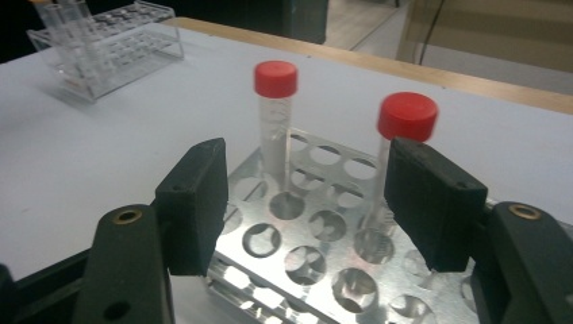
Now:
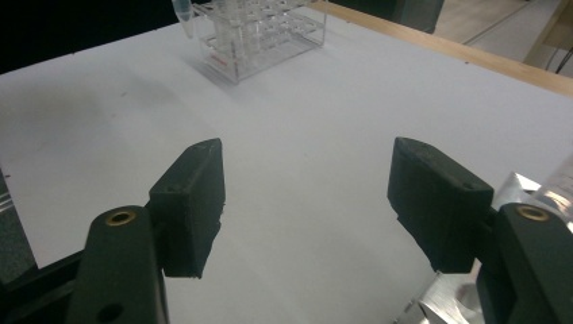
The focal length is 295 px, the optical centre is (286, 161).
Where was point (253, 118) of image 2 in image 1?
[108, 130]
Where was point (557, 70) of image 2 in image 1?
[420, 62]
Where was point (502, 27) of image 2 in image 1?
[381, 31]
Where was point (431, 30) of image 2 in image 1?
[322, 39]
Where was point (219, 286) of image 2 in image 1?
hidden
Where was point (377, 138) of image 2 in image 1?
[225, 128]
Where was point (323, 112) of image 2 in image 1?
[178, 115]
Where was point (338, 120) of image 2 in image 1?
[191, 119]
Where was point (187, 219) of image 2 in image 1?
on the gripper
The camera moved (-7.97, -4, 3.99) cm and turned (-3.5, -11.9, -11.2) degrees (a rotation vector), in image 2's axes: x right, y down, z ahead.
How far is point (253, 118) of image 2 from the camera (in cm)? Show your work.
In image 1: (108, 130)
Lens distortion: small
Corrected for the turn = (108, 130) rotated by (3.5, 11.9, 11.2) degrees = (191, 90)
Parallax in x = 191 - 253 = -62 px
Pixels from centre = 191 - 286 = -95 px
Depth = (focal length * move right - pixels from centre * move ahead) / parallax = (295 * (-7.97) - (-95) * 3.99) / (-62) = (-2351.15 - (-379.05)) / (-62) = -1972.1 / (-62) = 31.8 cm
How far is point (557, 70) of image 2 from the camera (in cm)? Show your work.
In image 1: (420, 62)
Lens distortion: small
Corrected for the turn = (420, 62) rotated by (3.5, 11.9, 11.2) degrees = (529, 65)
Parallax in x = 529 - 557 = -28 px
Pixels from centre = 529 - 286 = 243 px
Depth = (focal length * move right - pixels from centre * move ahead) / parallax = (295 * (-7.97) - 243 * 3.99) / (-28) = (-2351.15 - 969.57) / (-28) = -3320.72 / (-28) = 118.6 cm
